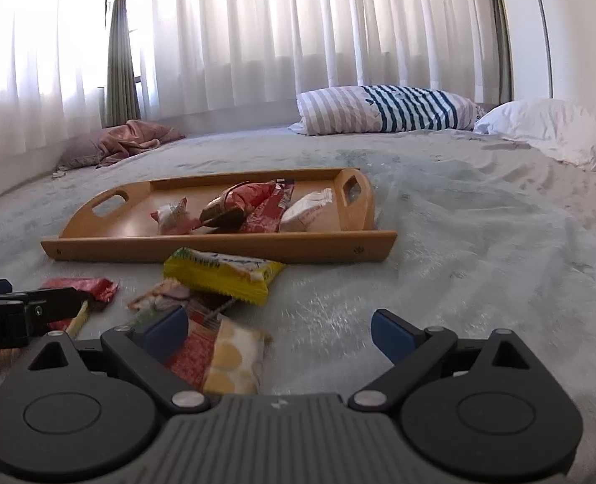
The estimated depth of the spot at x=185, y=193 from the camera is 458 mm.
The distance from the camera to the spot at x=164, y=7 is 1351 mm.
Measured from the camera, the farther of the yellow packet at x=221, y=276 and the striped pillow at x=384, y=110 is the striped pillow.
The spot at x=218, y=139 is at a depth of 1339 mm.
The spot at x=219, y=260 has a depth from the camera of 191 mm.
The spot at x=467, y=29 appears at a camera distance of 1327 mm.
